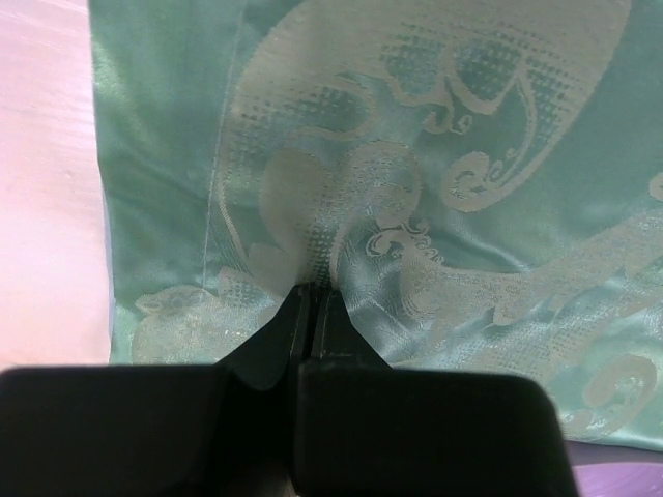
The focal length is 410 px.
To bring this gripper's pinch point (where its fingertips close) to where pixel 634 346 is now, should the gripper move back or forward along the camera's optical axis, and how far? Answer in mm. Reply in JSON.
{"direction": "forward", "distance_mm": 29}

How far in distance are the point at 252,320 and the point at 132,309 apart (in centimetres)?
4.3

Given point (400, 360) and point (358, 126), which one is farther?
point (400, 360)

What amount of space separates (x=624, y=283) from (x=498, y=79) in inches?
3.98

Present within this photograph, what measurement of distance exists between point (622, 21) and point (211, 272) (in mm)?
135

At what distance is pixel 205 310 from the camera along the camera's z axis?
148 mm

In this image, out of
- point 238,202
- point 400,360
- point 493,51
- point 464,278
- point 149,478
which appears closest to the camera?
point 149,478

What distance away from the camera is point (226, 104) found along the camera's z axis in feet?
0.34

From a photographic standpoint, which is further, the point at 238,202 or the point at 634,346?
the point at 634,346

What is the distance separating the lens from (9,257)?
0.13 meters

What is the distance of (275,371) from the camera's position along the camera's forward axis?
7.6 centimetres

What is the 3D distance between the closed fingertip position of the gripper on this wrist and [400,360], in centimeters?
4.8

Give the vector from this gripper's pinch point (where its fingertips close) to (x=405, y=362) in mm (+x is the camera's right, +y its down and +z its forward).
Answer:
(37, 29, 20)

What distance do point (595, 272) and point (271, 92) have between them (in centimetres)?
13.2

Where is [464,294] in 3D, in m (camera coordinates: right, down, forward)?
(0.050, 0.016, 0.151)

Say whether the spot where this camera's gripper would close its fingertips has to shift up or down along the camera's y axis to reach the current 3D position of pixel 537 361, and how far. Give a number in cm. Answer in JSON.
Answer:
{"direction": "down", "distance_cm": 3.2}

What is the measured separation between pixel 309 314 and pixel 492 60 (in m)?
0.08

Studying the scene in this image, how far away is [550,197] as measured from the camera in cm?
12.9

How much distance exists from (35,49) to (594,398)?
24.9cm

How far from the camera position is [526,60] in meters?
0.10

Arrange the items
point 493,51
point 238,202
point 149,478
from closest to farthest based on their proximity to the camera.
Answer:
point 149,478 < point 493,51 < point 238,202

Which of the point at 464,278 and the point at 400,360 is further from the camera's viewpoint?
the point at 400,360

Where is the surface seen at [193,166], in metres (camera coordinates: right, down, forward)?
(-0.039, -0.024, 0.114)

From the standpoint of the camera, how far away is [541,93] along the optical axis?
10.9 cm

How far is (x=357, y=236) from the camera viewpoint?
13.3 centimetres

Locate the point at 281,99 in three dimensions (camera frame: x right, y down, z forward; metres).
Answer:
(-0.013, -0.040, 0.105)

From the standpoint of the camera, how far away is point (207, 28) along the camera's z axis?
0.09 metres
